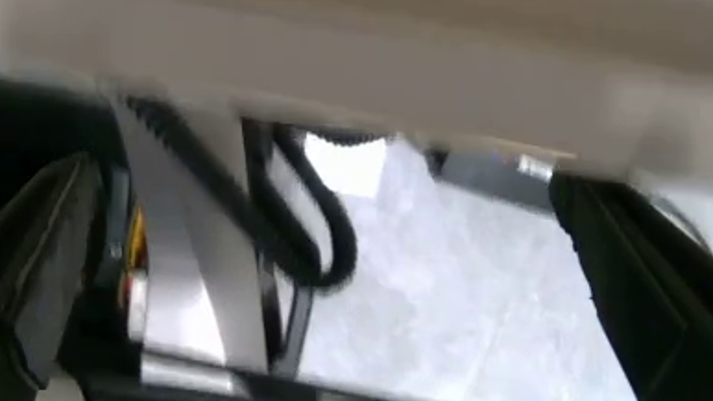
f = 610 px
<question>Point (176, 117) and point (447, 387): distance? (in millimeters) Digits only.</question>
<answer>656</answer>
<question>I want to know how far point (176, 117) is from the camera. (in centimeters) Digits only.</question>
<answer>39.6</answer>
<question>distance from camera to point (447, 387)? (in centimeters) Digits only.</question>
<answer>90.4</answer>
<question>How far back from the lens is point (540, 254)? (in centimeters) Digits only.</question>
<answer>80.9</answer>
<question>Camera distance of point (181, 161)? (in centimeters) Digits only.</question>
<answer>41.1</answer>
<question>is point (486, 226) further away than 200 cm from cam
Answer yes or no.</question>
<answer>No.</answer>
